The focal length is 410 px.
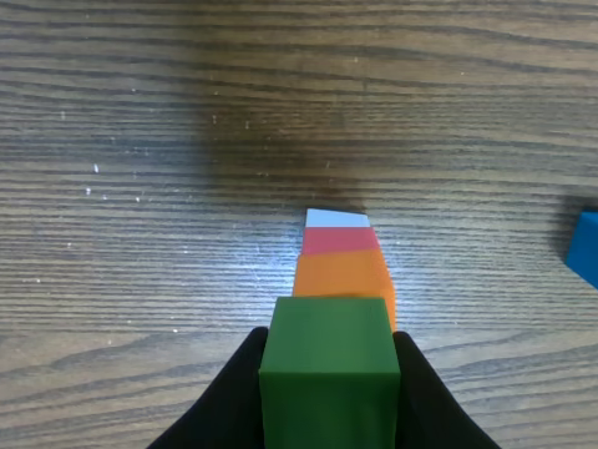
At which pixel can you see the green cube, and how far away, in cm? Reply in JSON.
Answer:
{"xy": [330, 353], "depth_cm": 8.3}

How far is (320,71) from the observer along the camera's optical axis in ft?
0.517

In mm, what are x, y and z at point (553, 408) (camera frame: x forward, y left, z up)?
(203, -134, -97)

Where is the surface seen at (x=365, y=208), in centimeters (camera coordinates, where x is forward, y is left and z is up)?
(17.4, -2.9, 0.7)

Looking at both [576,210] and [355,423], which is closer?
[355,423]

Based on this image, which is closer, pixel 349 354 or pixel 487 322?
pixel 349 354

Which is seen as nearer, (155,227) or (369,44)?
(369,44)

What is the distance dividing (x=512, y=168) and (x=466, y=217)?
0.090ft

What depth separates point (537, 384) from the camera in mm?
199

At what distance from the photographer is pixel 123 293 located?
7.62 inches

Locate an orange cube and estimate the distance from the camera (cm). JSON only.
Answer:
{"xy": [344, 271], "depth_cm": 11.5}

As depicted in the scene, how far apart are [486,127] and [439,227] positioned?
45 mm

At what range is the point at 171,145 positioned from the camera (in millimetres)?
170

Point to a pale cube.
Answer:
(336,218)

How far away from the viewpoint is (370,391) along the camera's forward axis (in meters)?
0.078

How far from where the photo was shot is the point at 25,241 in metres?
0.187

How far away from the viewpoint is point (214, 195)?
0.578 feet

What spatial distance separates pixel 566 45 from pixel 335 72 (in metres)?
0.089

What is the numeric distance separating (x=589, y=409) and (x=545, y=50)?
182 mm

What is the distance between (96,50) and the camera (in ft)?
0.528
